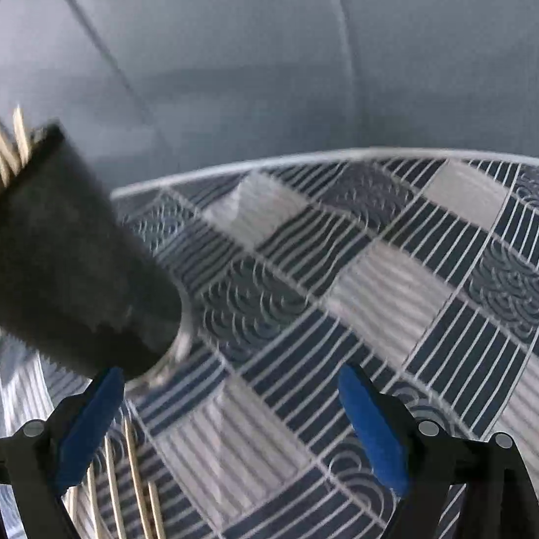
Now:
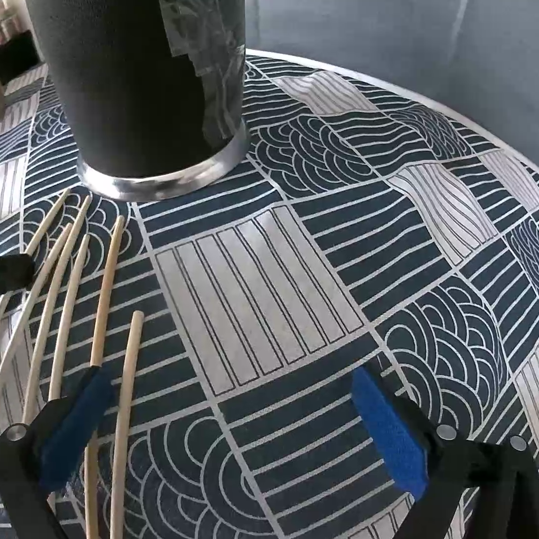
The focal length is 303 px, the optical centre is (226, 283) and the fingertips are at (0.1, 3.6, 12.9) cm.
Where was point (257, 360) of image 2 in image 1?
[237, 503]
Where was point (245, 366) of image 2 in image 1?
[231, 508]
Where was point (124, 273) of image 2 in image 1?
[142, 459]
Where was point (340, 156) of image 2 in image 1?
[275, 297]
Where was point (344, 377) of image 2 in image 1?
[300, 503]
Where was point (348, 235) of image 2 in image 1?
[291, 384]
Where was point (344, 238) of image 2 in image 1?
[288, 388]
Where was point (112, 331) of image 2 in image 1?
[145, 499]
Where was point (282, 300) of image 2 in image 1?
[245, 460]
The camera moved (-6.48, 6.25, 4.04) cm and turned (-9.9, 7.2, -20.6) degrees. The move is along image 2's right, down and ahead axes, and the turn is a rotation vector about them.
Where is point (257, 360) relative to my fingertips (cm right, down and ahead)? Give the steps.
In image 1: (237, 503)
Lens distortion: too large to triangulate
Depth: about 11.7 cm
Right of the camera = (x - centre x) * depth / focal length = (257 - 226) * 11.7 / 303 = 1.2 cm
Down from the camera = (y - centre y) * depth / focal length = (360 - 283) * 11.7 / 303 = 3.0 cm
Offset = (right, down, depth) - fingertips = (1.2, 3.0, 11.7) - (0.1, 3.6, 12.9) = (1.1, -0.6, -1.2) cm
Between the fingers? yes
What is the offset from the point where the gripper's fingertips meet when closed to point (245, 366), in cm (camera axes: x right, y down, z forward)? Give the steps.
In image 1: (231, 508)
Lens distortion: too large to triangulate
Depth: about 11.6 cm
Right of the camera = (x - centre x) * depth / focal length = (245 - 226) * 11.6 / 303 = 0.7 cm
Down from the camera = (y - centre y) * depth / focal length = (366 - 283) * 11.6 / 303 = 3.2 cm
Offset = (right, down, depth) - fingertips = (0.7, 3.2, 11.6) - (0.1, 3.6, 12.9) = (0.6, -0.4, -1.3) cm
Between the fingers? yes
